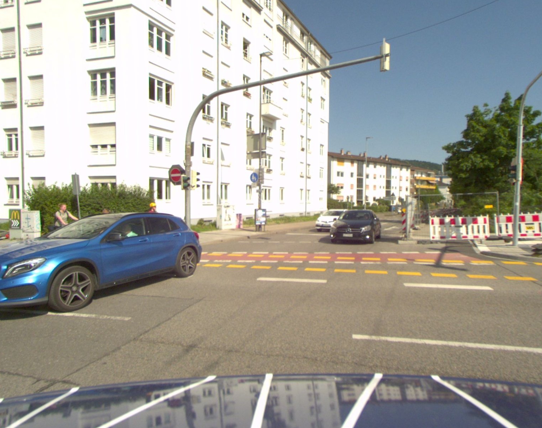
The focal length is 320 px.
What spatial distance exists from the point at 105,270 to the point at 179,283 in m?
2.00

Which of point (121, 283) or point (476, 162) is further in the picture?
point (476, 162)

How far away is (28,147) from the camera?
18.1 meters

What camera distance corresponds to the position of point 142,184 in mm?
17097

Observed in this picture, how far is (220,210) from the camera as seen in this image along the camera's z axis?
1925 centimetres

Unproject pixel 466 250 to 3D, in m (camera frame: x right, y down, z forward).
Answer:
(7.47, 1.41, 12.41)

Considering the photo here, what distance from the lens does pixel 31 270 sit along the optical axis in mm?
4442

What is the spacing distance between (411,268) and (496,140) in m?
23.0

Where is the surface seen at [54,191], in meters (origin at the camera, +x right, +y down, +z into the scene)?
(-10.66, -1.10, 15.83)

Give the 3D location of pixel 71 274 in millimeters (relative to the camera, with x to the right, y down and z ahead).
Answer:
(-3195, 968, 5176)

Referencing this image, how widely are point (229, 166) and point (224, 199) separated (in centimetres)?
249

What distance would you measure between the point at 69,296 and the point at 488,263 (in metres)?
10.2

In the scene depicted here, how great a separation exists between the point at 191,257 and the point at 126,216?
9728 mm

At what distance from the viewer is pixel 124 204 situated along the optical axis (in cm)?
1559

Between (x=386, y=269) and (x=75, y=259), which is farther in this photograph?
(x=386, y=269)

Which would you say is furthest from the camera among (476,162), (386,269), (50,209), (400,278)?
(476,162)

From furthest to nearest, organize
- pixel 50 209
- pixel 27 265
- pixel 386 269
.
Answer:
1. pixel 50 209
2. pixel 386 269
3. pixel 27 265

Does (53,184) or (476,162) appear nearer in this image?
(53,184)

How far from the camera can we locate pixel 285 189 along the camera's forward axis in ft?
102

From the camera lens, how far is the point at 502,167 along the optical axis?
88.0 feet

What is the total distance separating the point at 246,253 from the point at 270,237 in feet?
20.3

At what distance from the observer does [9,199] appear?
61.9ft

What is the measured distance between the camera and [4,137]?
18.6 m
